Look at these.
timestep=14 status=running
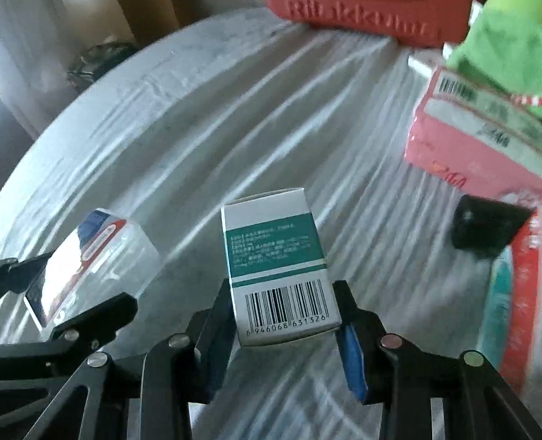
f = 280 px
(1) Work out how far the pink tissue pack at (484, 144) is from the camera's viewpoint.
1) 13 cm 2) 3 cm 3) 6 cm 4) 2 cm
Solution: 1) 13 cm
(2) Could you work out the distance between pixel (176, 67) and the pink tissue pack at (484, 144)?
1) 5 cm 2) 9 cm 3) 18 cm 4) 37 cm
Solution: 4) 37 cm
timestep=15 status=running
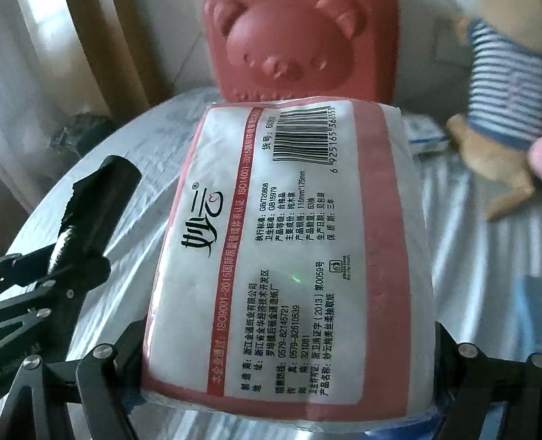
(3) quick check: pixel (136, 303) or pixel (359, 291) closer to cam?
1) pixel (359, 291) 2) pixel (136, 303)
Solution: 1) pixel (359, 291)
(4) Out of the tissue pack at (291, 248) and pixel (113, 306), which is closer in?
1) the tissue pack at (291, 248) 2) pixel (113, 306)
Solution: 1) the tissue pack at (291, 248)
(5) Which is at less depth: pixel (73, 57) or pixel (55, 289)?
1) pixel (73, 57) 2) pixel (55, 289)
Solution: 2) pixel (55, 289)
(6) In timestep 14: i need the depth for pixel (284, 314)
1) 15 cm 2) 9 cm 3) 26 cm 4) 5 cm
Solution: 2) 9 cm
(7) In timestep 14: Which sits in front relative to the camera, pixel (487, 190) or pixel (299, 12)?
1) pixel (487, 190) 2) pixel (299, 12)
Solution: 1) pixel (487, 190)
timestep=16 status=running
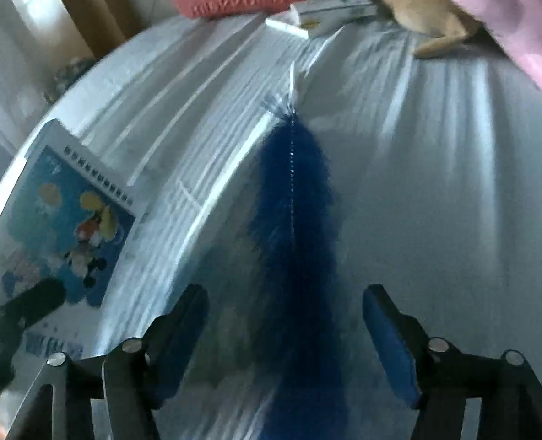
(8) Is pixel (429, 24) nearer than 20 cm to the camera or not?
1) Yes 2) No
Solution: 2) No
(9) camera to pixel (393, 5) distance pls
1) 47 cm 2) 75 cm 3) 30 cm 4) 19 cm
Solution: 3) 30 cm
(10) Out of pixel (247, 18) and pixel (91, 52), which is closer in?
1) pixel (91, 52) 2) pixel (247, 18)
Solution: 2) pixel (247, 18)
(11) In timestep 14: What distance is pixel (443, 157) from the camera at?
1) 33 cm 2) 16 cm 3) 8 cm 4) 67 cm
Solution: 2) 16 cm
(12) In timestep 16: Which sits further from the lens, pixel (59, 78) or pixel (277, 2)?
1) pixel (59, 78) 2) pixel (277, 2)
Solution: 1) pixel (59, 78)
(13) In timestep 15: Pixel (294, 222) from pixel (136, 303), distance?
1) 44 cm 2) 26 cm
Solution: 2) 26 cm
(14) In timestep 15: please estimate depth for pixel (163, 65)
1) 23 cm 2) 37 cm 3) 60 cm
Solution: 3) 60 cm
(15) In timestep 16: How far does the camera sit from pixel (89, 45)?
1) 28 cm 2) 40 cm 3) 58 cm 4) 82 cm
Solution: 3) 58 cm
